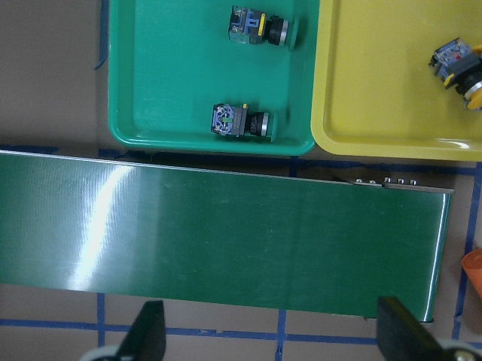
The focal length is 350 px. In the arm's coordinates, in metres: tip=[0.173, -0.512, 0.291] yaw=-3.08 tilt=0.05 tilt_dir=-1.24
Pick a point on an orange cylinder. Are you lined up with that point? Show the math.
Orange cylinder: at (471, 259)
Going straight down, the gripper lands at: (256, 219)
Gap right in the image ~ 0.281 m
Gap up in the image ~ -0.071 m
Image right, in the arm's axes = (cos(yaw), sin(yaw)) = (cos(-3.08), sin(-3.08)) = (-0.998, -0.062)
Image up, in the arm's axes = (-sin(yaw), cos(yaw)) = (0.062, -0.998)
Move = gap right * image right + gap up * image up = 0.281 * (-0.998, -0.062) + (-0.071) * (0.062, -0.998) = (-0.285, 0.053) m
Goal = tip + move = (0.173, -0.512) + (-0.285, 0.053) = (-0.112, -0.459) m
Distance to move = sqrt((-0.285)**2 + 0.053**2) = 0.290 m
Lined up (within 0.02 m)? 0.290 >= 0.02, so no
